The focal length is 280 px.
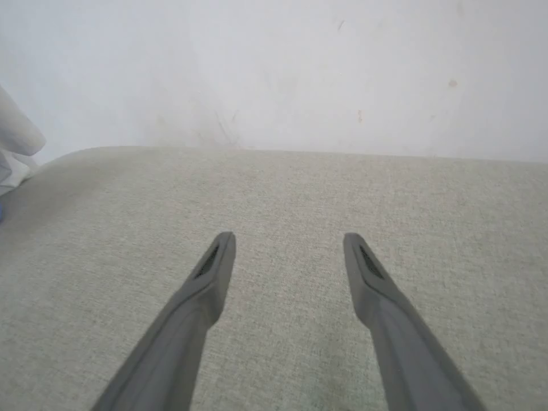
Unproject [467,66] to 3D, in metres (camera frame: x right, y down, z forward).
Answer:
(0.253, -0.183, 0.349)

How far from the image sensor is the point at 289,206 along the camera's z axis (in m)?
0.247

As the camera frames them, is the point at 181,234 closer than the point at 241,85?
Yes

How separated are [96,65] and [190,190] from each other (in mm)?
466

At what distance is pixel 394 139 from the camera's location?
448 mm

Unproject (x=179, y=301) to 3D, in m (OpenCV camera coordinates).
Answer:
(-0.026, 0.026, 0.078)

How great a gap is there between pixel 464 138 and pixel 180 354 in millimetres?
481

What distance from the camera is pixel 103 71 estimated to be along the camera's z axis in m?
0.574

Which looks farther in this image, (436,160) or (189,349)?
(436,160)

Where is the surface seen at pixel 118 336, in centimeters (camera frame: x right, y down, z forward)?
(-9.1, 7.7, 16.8)

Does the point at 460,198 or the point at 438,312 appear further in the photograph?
the point at 460,198

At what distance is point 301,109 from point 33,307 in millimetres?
419

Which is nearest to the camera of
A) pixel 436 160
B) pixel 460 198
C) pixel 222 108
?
pixel 460 198

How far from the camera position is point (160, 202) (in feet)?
0.930

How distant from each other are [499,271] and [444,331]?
0.060 meters

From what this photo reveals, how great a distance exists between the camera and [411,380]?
0.058m

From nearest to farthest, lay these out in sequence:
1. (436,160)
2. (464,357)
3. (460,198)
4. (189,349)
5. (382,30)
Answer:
(189,349) < (464,357) < (460,198) < (436,160) < (382,30)

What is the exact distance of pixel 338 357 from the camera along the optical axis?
0.452 feet

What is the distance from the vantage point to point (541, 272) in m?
0.157

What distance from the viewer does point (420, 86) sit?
38.5 centimetres

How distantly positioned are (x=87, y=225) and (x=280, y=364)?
0.231 meters

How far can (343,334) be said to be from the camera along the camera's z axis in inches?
5.76

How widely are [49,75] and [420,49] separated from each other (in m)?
0.751
